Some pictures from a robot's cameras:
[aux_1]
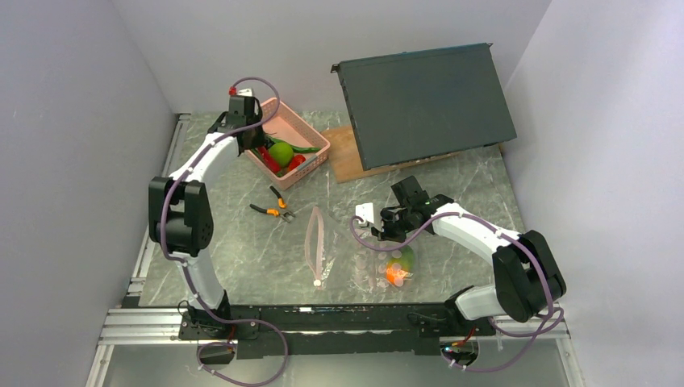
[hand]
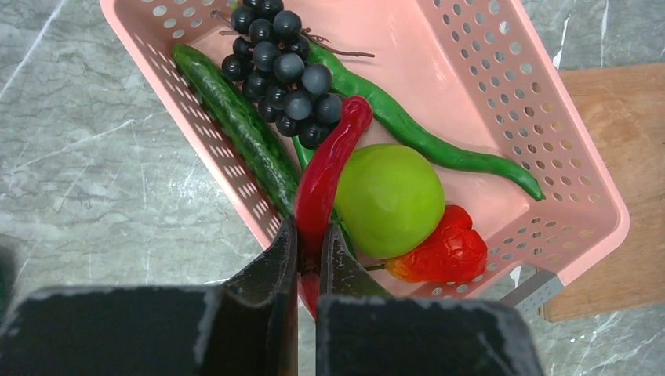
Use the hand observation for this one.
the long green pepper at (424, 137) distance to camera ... 26.4 centimeters
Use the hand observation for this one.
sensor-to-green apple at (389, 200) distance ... 20.7 centimeters
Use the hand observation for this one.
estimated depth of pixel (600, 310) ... 30.4 centimeters
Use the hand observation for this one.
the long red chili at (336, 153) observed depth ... 12.1 centimeters
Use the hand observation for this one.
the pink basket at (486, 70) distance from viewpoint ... 25.3 centimeters
